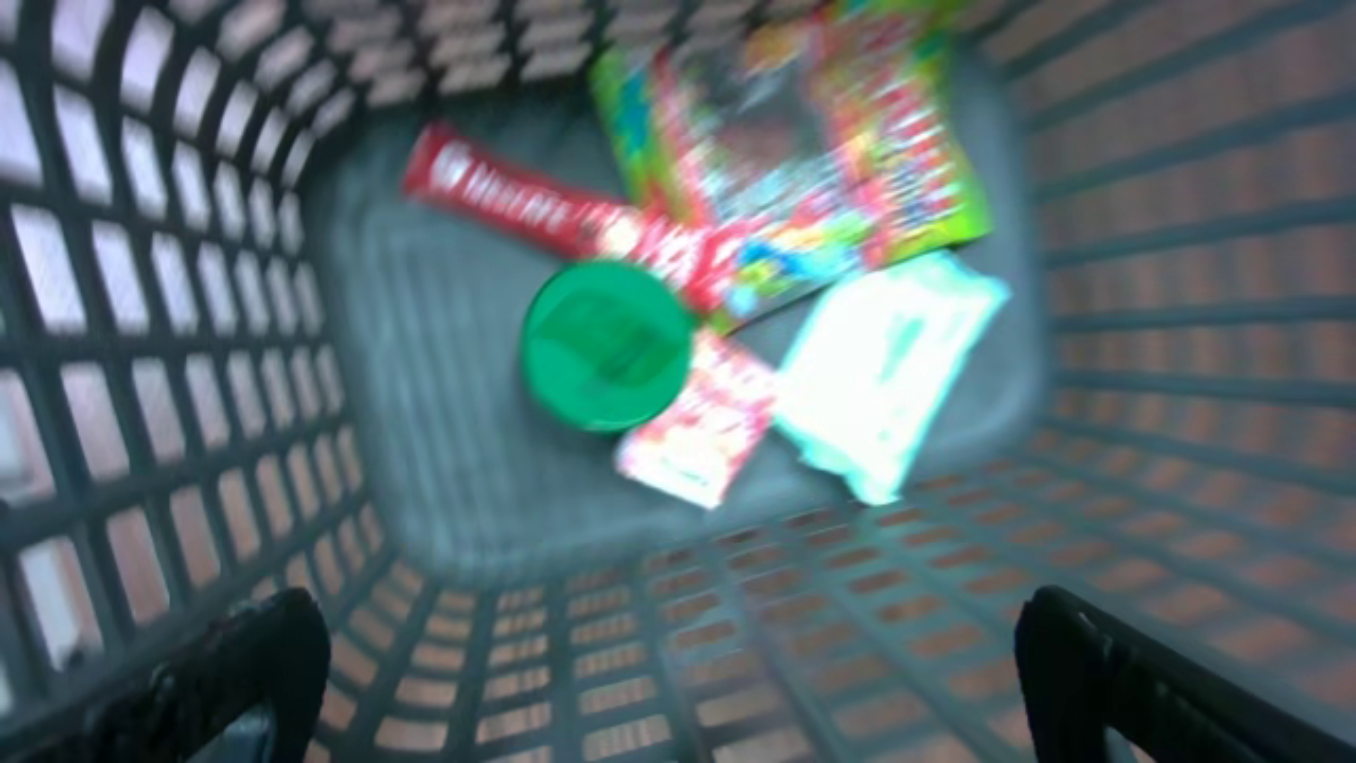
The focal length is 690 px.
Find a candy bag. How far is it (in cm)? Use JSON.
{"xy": [837, 149], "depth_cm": 31.9}
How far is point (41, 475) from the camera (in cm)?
14.3
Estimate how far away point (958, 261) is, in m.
0.361
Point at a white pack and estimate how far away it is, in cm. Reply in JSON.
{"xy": [890, 382], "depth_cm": 33.7}
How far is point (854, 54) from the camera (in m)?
0.319
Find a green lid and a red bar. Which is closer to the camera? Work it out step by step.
Green lid: pixel (609, 344), depth ≈ 25.6 cm
Red bar: pixel (498, 196), depth ≈ 31.1 cm
Compare the depths: 25.6 < 31.1
Closer: green lid
